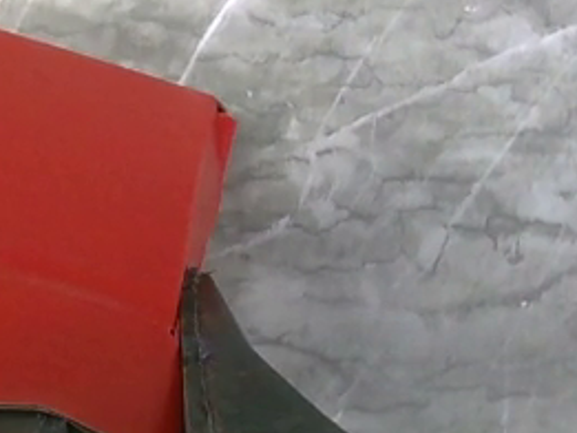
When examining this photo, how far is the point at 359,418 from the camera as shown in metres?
0.222

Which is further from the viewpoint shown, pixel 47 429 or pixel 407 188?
pixel 407 188

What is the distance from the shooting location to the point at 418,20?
0.693 feet

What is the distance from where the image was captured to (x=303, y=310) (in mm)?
216

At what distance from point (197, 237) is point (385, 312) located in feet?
0.252

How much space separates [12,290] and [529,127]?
0.146 metres

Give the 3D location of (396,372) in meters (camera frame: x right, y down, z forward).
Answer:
(0.026, 0.039, 0.222)

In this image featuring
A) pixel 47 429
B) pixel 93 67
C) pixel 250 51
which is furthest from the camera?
pixel 250 51

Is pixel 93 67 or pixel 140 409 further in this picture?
pixel 93 67

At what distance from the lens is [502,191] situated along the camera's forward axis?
22.1cm

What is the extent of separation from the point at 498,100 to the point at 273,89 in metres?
0.055

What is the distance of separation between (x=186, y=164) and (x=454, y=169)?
0.276ft

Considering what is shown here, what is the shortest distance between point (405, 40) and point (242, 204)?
0.055m

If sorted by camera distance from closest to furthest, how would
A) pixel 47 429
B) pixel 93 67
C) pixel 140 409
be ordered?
pixel 47 429
pixel 140 409
pixel 93 67

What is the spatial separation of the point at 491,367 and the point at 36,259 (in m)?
0.140

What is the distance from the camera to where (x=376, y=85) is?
0.212 meters

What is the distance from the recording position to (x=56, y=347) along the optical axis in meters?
0.104

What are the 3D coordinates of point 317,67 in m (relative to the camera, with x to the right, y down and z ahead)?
(0.006, -0.036, 0.208)

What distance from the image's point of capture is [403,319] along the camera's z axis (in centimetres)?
22.1

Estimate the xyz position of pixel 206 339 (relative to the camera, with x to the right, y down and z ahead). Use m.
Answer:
(-0.011, 0.015, 0.110)

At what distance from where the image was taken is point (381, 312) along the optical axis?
22.0 cm

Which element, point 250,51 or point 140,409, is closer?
point 140,409

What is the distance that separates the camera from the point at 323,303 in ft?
0.711
